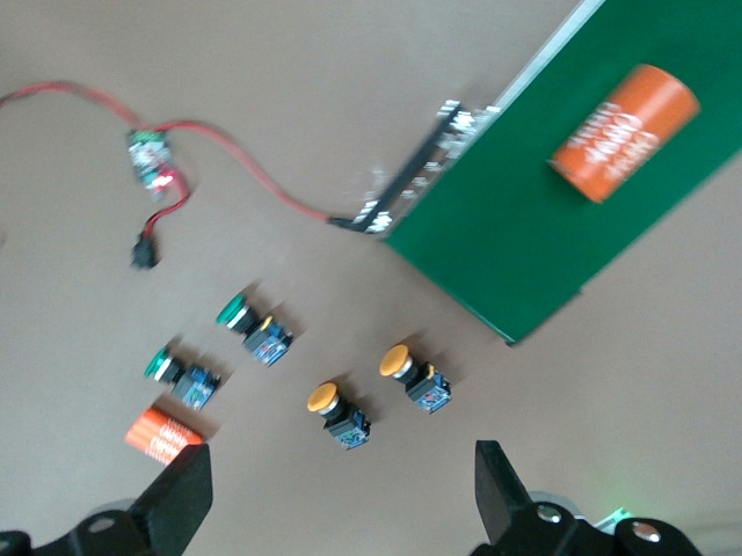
(1) If the orange cylinder located at (650, 107) were pushed toward the left edge of the photo, would it get horizontally farther from the yellow button located at (395, 358)?
Solution: no
(2) Viewing the camera frame correctly, on which side of the gripper is the orange cylinder located at (650, 107), right or left?
Solution: right
